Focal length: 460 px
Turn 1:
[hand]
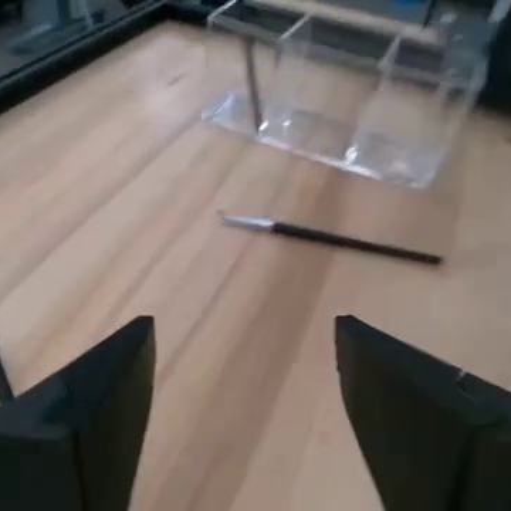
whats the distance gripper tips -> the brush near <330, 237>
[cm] Approx. 19.0 cm
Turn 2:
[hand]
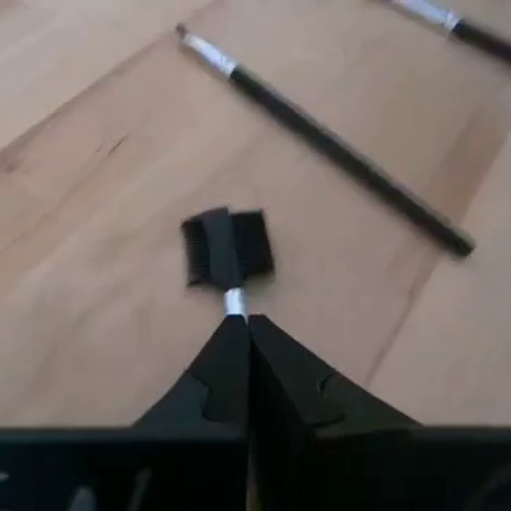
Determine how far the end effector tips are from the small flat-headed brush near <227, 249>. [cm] Approx. 3.0 cm
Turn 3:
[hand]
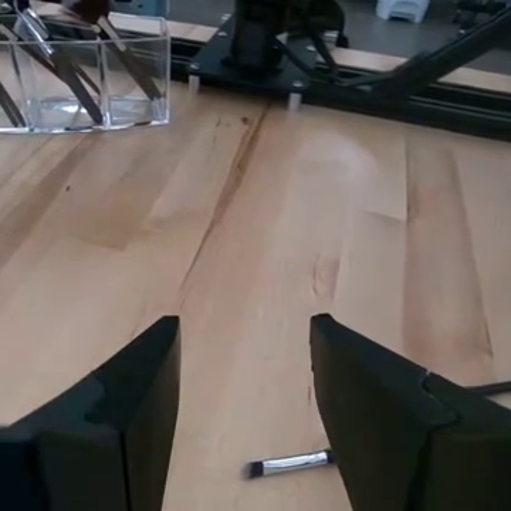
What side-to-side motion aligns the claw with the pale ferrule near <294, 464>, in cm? 3.1 cm right
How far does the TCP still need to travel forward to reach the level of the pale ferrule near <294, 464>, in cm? Approx. 7.0 cm
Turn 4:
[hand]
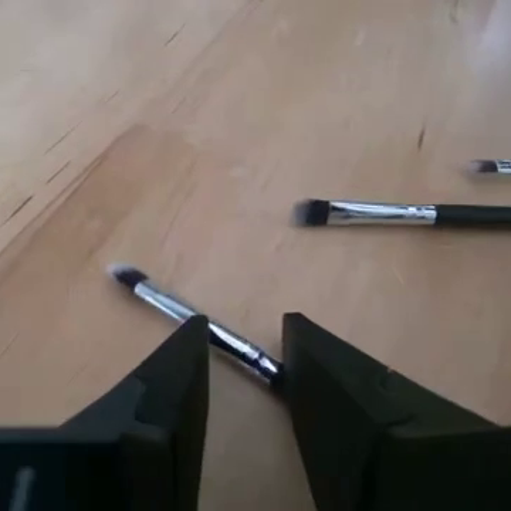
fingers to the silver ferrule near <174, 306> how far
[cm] Approx. 2.2 cm
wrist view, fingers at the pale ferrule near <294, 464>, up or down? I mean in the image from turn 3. Down
